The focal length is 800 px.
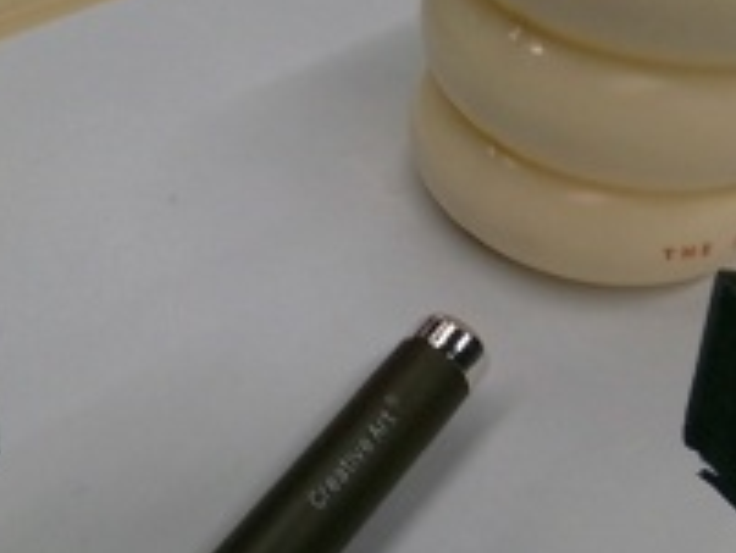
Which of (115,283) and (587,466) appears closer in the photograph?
(587,466)

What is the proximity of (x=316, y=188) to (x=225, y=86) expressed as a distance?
5.9 cm

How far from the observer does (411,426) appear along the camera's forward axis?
16.3 centimetres

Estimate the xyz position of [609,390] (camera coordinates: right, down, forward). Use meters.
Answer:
(0.056, 0.027, 0.191)

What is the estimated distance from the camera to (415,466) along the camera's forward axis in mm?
175

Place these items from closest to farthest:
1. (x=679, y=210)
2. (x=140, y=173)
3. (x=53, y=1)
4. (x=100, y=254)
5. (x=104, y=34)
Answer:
1. (x=679, y=210)
2. (x=100, y=254)
3. (x=140, y=173)
4. (x=104, y=34)
5. (x=53, y=1)

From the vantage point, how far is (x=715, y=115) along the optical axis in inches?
6.48

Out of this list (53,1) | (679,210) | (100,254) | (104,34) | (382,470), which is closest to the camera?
(382,470)

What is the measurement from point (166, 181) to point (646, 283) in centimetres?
13.4

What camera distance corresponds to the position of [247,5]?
29.6cm

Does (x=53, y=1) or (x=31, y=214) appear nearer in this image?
(x=31, y=214)

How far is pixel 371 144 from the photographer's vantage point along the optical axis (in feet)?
0.807

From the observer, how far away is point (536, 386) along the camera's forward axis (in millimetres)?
191

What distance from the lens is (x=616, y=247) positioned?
0.192 m

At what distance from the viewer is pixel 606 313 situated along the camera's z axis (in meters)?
0.206

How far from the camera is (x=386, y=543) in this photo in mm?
163

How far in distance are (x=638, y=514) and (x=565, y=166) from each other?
0.250ft

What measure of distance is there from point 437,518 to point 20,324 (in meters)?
0.113

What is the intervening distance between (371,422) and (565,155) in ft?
0.237

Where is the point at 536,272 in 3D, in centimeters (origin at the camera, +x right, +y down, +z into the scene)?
(4.3, -0.1, 21.4)

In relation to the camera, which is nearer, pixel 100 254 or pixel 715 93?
pixel 715 93

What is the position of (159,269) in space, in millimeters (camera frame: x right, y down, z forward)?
(-56, -2, 208)

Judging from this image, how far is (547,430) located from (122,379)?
0.326 ft
